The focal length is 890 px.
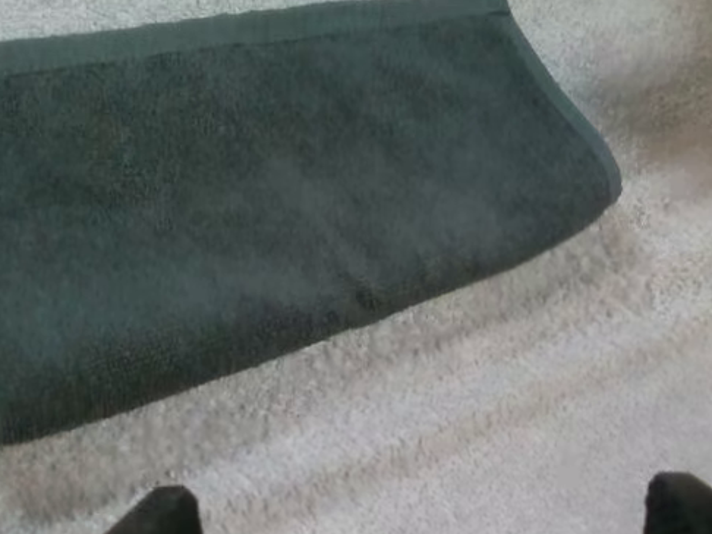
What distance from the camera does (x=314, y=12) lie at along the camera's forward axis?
0.403m

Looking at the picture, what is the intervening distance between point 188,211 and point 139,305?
4.3cm

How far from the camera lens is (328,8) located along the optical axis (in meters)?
0.407

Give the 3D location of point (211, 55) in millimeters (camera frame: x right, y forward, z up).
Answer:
(-59, 373, 86)

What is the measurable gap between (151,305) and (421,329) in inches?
4.43

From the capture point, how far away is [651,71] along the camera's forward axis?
493 millimetres

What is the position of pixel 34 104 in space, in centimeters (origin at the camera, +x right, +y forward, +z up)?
(-11.6, 33.3, 5.8)

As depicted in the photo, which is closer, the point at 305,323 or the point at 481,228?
the point at 305,323

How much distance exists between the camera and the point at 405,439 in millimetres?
352

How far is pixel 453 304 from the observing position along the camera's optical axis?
0.386 m

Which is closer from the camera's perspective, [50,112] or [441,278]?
[50,112]

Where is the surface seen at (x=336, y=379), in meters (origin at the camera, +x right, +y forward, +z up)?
(-0.008, 0.350, -0.044)

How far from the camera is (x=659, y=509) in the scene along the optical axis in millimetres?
95

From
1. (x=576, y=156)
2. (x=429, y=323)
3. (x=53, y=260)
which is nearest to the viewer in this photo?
(x=53, y=260)

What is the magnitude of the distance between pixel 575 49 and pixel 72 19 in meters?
0.252

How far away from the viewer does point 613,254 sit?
1.431ft

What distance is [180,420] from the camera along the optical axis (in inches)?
12.54

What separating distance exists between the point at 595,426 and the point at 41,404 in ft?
0.775

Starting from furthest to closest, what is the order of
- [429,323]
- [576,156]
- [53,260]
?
1. [576,156]
2. [429,323]
3. [53,260]

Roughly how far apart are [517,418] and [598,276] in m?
0.090

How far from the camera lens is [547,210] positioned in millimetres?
426

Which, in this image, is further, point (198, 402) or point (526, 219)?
point (526, 219)

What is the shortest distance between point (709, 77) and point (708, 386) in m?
0.186
